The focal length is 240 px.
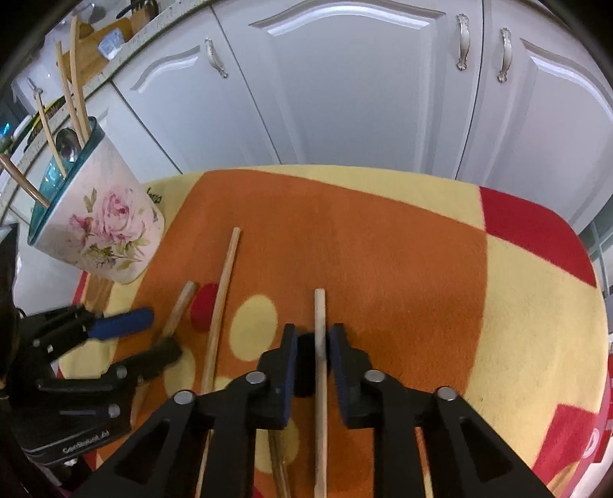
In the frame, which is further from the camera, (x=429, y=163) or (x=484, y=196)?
(x=429, y=163)

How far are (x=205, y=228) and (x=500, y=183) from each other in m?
0.570

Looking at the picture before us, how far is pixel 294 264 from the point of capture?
150 millimetres

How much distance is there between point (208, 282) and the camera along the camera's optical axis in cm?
16.1

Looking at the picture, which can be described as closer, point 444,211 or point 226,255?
point 444,211

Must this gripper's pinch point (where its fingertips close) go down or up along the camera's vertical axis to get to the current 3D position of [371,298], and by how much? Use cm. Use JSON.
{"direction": "up", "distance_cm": 2.1}

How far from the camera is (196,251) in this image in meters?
0.176

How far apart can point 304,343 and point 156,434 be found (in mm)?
91

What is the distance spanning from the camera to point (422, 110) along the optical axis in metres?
0.317

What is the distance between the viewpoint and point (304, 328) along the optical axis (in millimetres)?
132

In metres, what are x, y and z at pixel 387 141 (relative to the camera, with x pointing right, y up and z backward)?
(0.165, 0.273, -0.418)

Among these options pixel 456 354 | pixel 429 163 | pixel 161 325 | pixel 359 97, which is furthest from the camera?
pixel 429 163

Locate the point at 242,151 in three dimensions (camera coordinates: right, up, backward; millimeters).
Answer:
(-188, 340, -589)

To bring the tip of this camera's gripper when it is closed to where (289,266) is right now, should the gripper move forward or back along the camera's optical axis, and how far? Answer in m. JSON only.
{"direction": "forward", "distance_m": 0.021}

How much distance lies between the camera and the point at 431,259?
0.129 meters

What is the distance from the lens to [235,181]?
200 millimetres

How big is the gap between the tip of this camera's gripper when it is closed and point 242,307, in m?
0.049

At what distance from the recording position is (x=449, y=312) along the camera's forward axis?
115 millimetres

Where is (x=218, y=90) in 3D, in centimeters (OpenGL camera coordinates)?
(-20.5, 41.4, -39.3)

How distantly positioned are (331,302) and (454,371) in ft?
0.271

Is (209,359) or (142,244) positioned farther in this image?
(142,244)

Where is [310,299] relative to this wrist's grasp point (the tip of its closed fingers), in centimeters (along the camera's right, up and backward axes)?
(0.0, 2.0, -0.9)

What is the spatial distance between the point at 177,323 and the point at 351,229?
141 millimetres

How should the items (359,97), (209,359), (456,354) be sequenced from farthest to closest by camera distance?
(359,97) → (209,359) → (456,354)

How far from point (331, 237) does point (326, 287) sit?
34 mm

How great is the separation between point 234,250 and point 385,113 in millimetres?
399

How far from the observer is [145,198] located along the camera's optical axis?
6.86 inches
